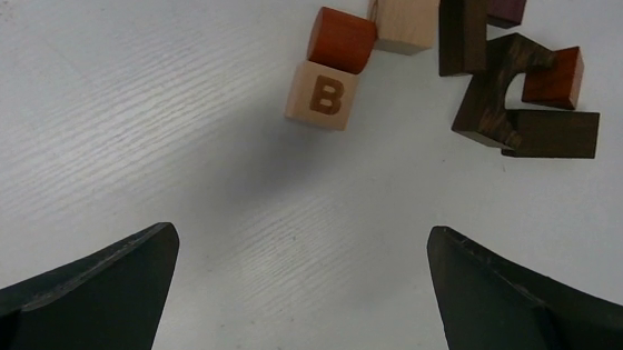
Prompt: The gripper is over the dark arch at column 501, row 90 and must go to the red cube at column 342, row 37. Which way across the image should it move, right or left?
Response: left

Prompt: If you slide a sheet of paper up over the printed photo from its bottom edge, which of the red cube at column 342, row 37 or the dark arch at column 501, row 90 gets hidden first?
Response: the dark arch

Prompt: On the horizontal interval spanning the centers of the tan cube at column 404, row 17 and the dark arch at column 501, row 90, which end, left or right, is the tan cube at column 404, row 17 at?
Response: left

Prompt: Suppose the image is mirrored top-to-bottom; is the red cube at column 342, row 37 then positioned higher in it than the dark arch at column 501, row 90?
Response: no

